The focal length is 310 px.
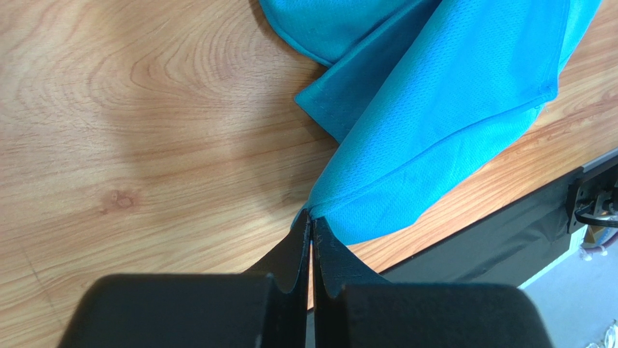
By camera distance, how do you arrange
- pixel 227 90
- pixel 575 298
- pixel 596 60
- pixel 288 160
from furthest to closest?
pixel 575 298 → pixel 596 60 → pixel 288 160 → pixel 227 90

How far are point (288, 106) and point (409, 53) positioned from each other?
6.5cm

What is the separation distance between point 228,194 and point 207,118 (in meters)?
0.041

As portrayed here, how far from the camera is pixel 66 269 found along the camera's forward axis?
139mm

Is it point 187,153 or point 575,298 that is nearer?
point 187,153

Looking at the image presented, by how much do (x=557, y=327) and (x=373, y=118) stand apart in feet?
1.802

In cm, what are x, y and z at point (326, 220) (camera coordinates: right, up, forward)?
(0.5, -1.8, 12.9)

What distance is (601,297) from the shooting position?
1.750 feet

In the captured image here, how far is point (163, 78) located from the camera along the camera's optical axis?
0.444 feet

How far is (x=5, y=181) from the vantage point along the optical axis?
0.120 metres

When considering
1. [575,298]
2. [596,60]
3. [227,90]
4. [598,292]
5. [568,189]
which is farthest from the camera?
[598,292]

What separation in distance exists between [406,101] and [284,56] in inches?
2.58

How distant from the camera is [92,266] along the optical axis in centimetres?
14.4

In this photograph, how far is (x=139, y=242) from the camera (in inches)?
5.95

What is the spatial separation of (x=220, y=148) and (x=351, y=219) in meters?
0.074

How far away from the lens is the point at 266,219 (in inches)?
7.13

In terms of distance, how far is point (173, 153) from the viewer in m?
0.146

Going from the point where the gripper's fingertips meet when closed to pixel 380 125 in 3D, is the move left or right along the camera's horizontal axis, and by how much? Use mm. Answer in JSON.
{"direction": "right", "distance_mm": 30}

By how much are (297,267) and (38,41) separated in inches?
4.90

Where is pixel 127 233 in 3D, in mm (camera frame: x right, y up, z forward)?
(-88, -27, 147)

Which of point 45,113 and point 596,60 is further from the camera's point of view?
point 596,60

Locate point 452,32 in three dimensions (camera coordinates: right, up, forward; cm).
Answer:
(6.1, 6.3, 13.7)

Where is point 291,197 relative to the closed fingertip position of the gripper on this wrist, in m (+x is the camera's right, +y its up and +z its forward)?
(-0.012, 0.007, 0.036)

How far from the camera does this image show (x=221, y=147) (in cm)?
15.6

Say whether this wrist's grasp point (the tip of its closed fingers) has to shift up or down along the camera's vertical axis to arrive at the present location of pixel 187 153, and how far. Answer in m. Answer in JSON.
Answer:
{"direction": "up", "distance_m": 0.030}

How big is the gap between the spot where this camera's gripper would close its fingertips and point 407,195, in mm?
55

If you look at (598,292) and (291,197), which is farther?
(598,292)
